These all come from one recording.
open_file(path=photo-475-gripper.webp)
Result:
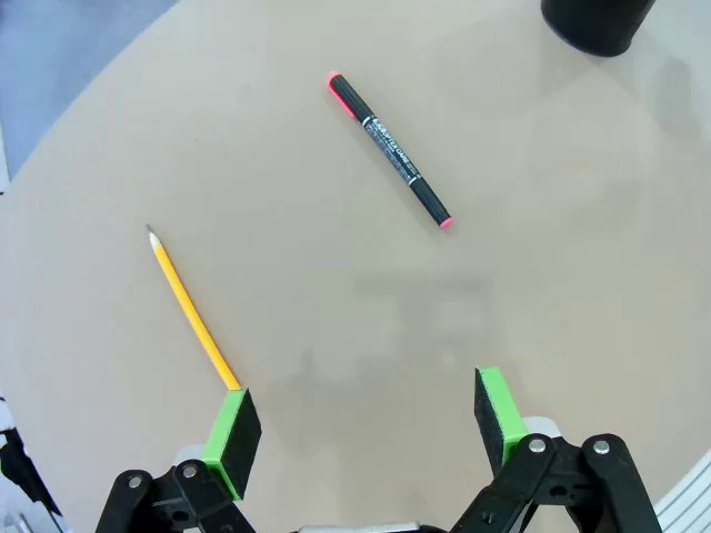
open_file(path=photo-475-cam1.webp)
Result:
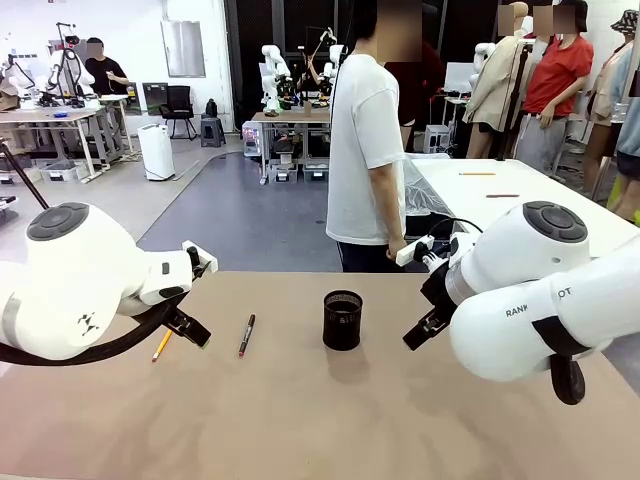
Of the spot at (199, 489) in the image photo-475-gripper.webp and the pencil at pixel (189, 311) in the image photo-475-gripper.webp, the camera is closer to the spot at (199, 489) in the image photo-475-gripper.webp.
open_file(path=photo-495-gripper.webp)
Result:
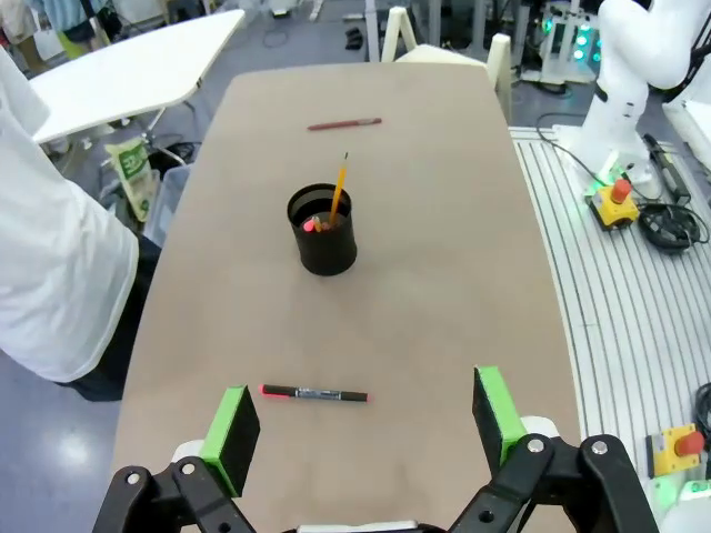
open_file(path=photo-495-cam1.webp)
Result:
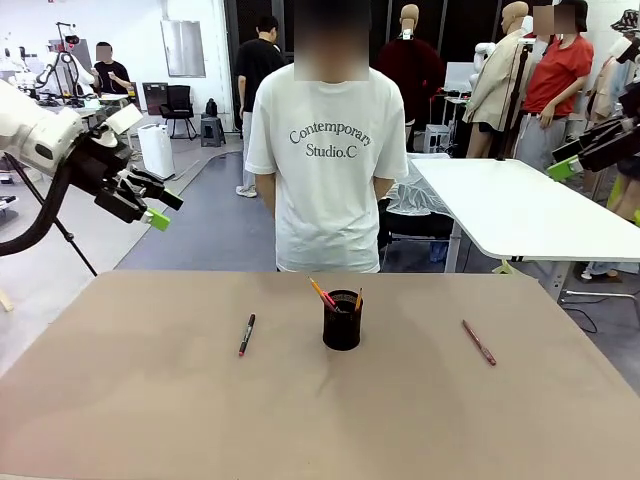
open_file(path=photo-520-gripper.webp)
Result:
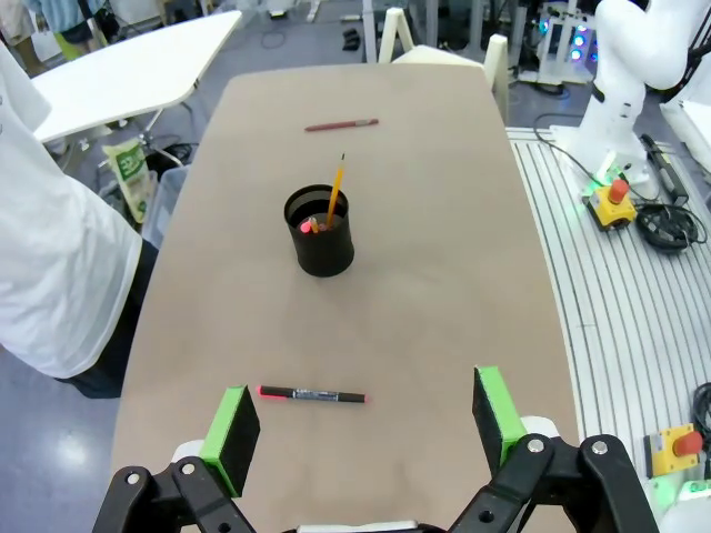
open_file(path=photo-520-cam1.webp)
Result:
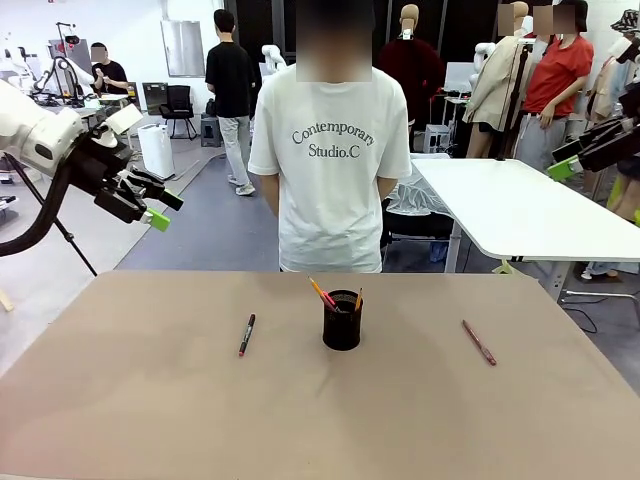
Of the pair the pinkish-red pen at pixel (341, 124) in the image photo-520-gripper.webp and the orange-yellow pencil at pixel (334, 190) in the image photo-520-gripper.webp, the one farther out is the pinkish-red pen.
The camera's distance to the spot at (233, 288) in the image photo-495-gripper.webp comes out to fifty-six centimetres.
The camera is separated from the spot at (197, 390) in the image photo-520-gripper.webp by forty-eight centimetres.
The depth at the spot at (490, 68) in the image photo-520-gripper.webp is one hundred five centimetres.
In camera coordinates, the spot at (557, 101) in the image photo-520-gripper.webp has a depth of two hundred twenty-six centimetres.
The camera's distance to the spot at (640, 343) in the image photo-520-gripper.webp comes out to sixty centimetres.
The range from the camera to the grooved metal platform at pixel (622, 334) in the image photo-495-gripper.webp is sixty-one centimetres.
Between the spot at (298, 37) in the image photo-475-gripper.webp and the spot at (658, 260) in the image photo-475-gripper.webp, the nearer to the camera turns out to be the spot at (658, 260) in the image photo-475-gripper.webp.
